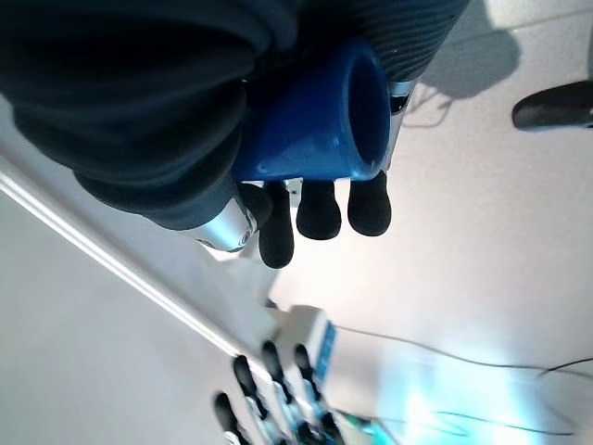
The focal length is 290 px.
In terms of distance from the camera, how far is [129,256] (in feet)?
0.74

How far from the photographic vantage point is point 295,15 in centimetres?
6.6

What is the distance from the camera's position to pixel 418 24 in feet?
0.26

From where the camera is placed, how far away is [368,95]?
3.38 inches

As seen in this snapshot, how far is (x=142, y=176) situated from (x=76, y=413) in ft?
0.79

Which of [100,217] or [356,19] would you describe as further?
[100,217]

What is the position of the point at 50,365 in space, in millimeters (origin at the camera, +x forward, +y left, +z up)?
(203, 161, -90)

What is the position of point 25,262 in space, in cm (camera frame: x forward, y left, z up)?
(19.6, 17.2, -1.8)

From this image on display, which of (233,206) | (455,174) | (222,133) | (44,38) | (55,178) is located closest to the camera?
(44,38)

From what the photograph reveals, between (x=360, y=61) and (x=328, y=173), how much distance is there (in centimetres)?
3.0

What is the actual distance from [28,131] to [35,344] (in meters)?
0.21

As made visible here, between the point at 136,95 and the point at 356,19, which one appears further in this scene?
the point at 356,19

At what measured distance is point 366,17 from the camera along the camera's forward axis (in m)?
0.08

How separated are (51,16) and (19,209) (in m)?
0.22

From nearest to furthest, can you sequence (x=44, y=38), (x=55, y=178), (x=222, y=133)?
(x=44, y=38)
(x=222, y=133)
(x=55, y=178)

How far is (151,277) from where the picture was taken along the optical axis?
0.24 m

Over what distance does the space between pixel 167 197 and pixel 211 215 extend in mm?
19

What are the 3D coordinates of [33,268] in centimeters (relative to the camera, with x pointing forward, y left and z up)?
(20.0, 17.0, -2.2)

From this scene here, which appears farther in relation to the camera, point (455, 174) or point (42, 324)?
point (455, 174)

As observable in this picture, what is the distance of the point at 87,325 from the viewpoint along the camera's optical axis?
22.5 cm

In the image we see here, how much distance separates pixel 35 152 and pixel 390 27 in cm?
21.0

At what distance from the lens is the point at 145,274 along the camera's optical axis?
0.24 meters

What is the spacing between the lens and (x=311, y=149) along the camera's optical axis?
8.1 centimetres
